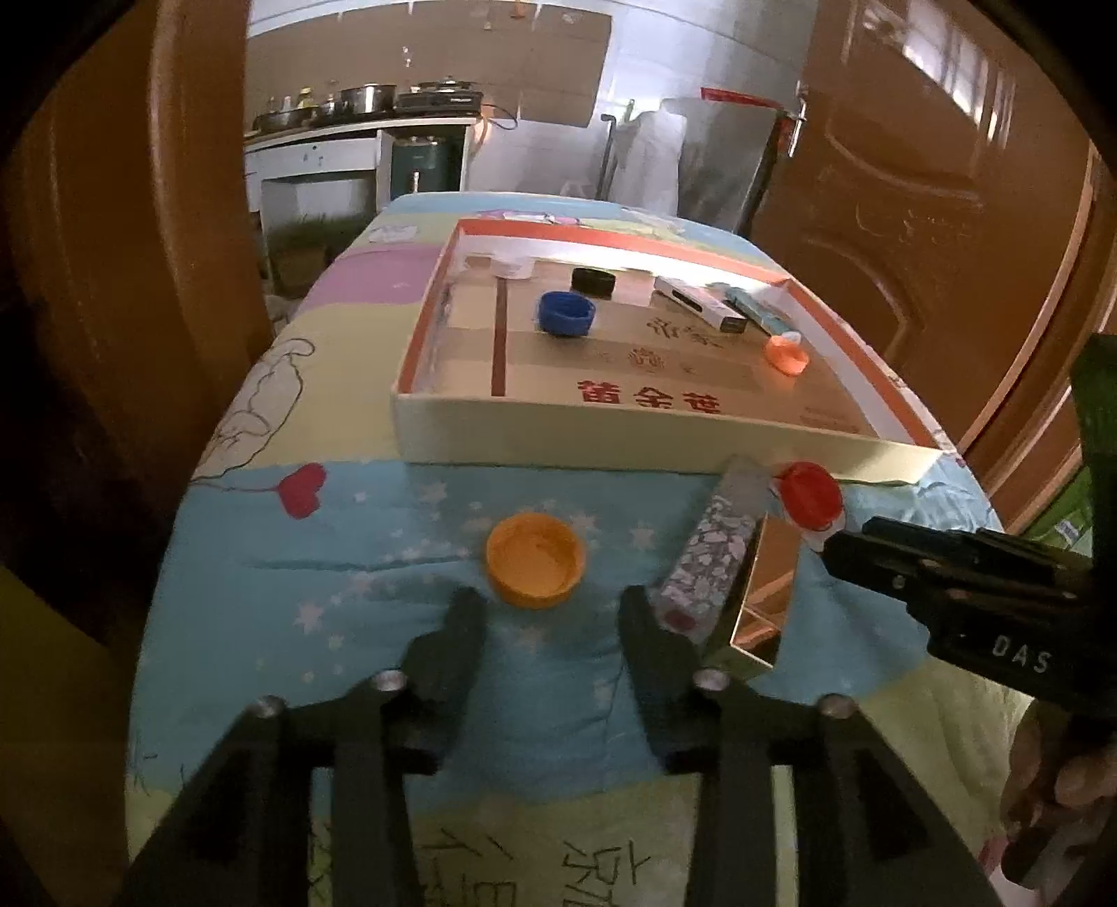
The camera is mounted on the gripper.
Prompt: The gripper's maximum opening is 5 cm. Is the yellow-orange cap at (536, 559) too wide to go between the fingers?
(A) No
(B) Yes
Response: A

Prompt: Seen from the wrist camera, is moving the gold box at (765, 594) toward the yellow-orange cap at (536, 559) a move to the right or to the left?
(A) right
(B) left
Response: B

